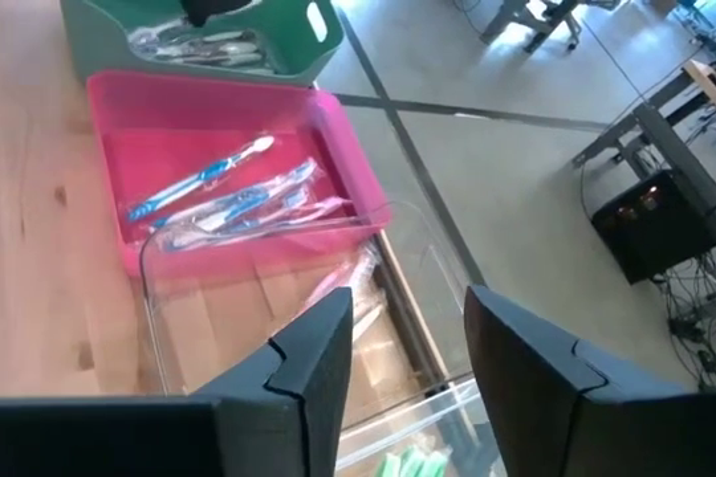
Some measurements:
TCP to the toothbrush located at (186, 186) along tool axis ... 31.1cm
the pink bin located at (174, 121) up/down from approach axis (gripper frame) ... up by 0.9cm
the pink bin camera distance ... 44.6cm
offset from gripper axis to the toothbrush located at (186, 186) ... left by 19.6cm, then down by 4.7cm
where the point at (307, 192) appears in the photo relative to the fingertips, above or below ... above
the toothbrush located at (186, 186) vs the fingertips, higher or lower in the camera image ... higher
